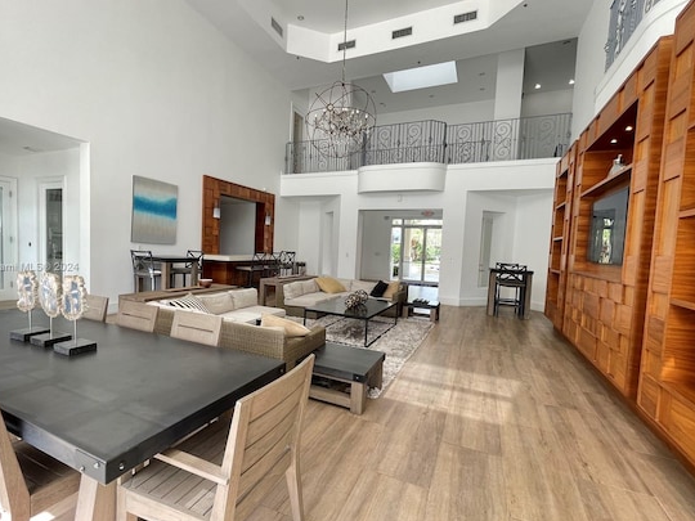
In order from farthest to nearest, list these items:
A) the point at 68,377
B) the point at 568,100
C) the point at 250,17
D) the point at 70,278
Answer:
the point at 568,100 > the point at 250,17 > the point at 70,278 > the point at 68,377

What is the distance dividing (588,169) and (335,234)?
6414mm

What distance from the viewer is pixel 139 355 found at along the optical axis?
1.62m

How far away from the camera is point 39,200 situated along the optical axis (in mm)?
5630

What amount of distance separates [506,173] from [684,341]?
20.3 feet

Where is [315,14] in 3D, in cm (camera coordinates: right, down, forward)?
(-71, -526, 758)

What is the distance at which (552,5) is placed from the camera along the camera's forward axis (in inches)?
243

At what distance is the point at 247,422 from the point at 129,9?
22.1ft

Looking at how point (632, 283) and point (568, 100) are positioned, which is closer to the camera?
point (632, 283)

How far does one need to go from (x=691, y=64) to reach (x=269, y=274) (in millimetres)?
7621

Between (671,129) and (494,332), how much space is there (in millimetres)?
3735

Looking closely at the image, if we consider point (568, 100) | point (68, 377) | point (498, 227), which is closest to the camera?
point (68, 377)

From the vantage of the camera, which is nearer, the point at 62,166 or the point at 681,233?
the point at 681,233

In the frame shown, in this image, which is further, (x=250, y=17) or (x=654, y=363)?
(x=250, y=17)

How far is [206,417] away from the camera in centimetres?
119

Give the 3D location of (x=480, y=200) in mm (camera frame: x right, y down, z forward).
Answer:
(3003, -1371, 8242)

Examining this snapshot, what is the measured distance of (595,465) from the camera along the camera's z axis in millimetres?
2193

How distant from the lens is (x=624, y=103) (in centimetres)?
313

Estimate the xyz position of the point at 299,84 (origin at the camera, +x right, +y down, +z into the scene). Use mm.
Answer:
(-1357, -4797, 9567)

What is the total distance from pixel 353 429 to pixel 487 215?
7.20 metres

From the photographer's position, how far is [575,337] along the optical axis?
4095mm

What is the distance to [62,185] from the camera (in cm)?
544

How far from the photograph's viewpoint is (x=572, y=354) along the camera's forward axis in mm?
4482
